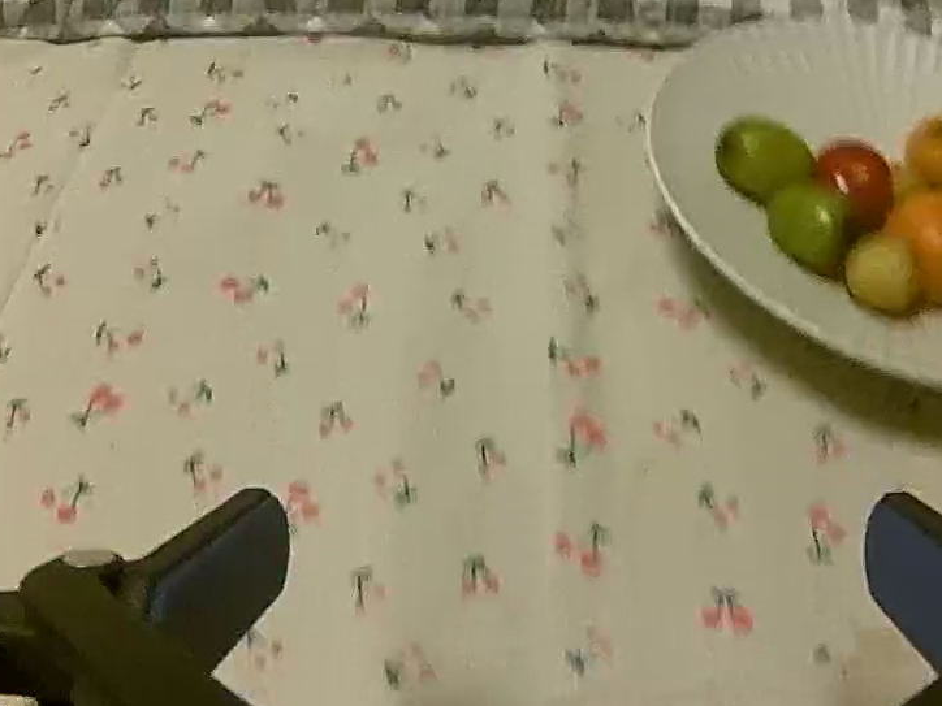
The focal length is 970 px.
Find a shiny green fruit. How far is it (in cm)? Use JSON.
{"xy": [759, 155], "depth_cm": 33.8}
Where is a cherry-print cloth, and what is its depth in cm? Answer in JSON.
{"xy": [7, 307], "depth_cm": 29.9}
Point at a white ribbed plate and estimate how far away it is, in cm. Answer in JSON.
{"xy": [824, 78], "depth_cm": 40.5}
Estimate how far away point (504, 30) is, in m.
0.431
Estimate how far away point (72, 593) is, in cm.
8.5
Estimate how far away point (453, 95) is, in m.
0.406
